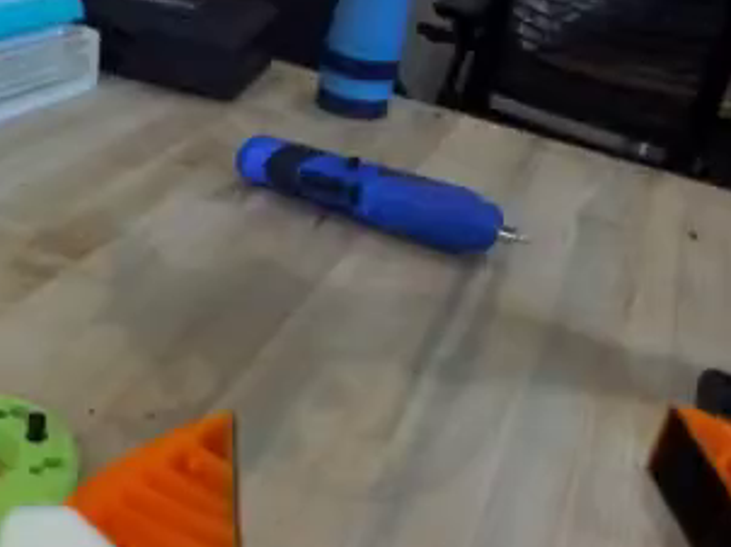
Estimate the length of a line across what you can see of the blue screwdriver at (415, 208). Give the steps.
True size ~ 23.4 cm
Edge pixels: (238, 160), (521, 237)
Apparent size = sqrt((521 - 238)**2 + (237 - 160)**2) = 293 px
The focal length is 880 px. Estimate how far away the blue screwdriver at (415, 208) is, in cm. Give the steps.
Depth = focal length * true size / apparent size = 880 * 23.4 / 293 = 70.3 cm
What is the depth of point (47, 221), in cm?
60.8
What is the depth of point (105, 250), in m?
0.589
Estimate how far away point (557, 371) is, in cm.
55.4
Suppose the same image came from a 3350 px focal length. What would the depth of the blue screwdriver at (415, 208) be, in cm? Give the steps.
Depth = focal length * true size / apparent size = 3350 * 23.4 / 293 = 267.5 cm
